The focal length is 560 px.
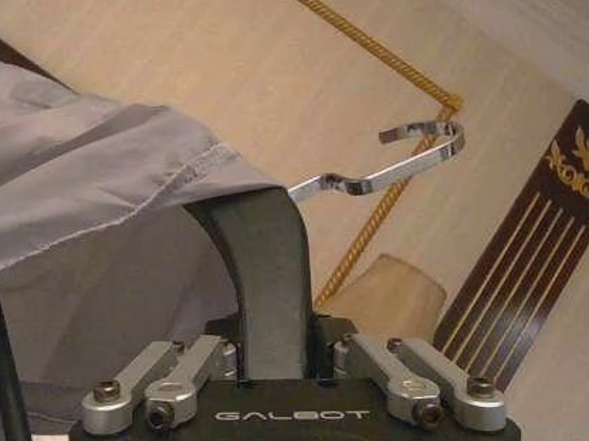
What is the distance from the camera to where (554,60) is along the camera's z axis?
216.6 cm

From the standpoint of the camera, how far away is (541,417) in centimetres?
198.7

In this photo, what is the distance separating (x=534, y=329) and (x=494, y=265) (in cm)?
25.5

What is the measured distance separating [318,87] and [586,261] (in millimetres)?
1143

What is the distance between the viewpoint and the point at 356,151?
1983 mm

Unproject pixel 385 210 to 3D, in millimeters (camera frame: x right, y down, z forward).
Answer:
(308, -35, 1963)

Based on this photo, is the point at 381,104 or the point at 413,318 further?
the point at 381,104

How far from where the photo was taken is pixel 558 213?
2.085 meters

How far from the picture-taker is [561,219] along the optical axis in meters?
2.085

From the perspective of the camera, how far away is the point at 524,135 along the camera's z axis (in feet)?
6.933

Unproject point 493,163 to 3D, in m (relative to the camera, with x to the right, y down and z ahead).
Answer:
(0.710, -0.205, 2.076)

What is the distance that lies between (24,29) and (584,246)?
2.103 m

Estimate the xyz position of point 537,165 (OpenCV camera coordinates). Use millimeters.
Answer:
(874, -202, 2104)

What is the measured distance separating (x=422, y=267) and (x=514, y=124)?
64.8cm

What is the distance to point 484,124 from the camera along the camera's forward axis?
2092 mm

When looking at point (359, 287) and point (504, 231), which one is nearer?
point (359, 287)

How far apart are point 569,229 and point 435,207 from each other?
19.75 inches

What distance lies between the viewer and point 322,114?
197.7cm

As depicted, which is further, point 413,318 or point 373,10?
point 373,10

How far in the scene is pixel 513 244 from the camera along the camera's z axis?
6.688ft

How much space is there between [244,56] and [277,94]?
0.587ft
